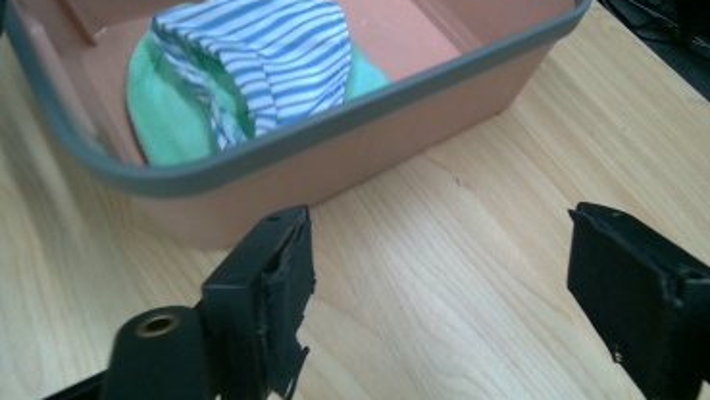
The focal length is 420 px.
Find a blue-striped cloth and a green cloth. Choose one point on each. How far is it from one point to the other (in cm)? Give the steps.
Blue-striped cloth: at (274, 31), depth ≈ 25.1 cm
Green cloth: at (166, 108), depth ≈ 24.1 cm
Offset across the image ≈ 7.7 cm
Depth offset = 25.1 - 24.1 = 1.0 cm
Distance = √(offset across the image² + depth offset²) = √(7.7² + 1.0²) = 7.8 cm
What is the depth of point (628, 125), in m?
0.32
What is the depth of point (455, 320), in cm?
22.4
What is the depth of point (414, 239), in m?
0.24
